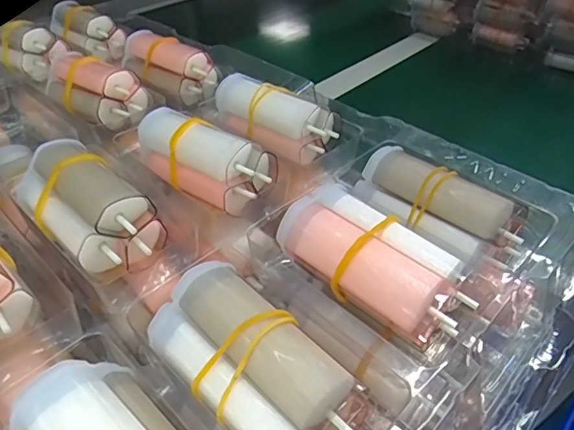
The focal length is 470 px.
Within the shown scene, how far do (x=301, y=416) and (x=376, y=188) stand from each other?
111 mm

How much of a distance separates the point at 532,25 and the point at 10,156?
58.4 cm

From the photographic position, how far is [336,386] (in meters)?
0.125

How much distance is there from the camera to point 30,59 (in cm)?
31.3

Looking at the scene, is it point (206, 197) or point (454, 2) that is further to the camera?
point (454, 2)

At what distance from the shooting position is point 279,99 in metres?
0.239

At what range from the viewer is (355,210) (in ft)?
0.580

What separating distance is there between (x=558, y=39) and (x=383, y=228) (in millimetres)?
539

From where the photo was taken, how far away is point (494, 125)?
67.1 centimetres

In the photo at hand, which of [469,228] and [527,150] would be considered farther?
[527,150]

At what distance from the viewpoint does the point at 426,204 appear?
191 mm

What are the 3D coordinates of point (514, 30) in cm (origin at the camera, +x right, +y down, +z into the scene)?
(28.6, -23.2, 59.6)

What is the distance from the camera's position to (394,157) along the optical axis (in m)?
0.204

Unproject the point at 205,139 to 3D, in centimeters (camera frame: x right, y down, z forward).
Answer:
(-3.6, -3.3, 20.9)

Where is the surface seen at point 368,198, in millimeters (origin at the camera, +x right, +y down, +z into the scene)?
(36, -7, 207)

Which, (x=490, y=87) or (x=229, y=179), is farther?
(x=490, y=87)

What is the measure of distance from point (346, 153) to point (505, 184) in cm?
8.3

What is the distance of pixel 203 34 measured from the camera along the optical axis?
1379 mm

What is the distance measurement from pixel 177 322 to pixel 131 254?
0.048 meters

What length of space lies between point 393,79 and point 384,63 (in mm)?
30

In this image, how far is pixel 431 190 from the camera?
0.192 metres

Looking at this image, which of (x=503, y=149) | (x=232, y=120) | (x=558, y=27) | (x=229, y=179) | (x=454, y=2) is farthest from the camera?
(x=503, y=149)

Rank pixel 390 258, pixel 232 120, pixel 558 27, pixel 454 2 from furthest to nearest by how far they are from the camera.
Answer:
pixel 454 2 → pixel 558 27 → pixel 232 120 → pixel 390 258
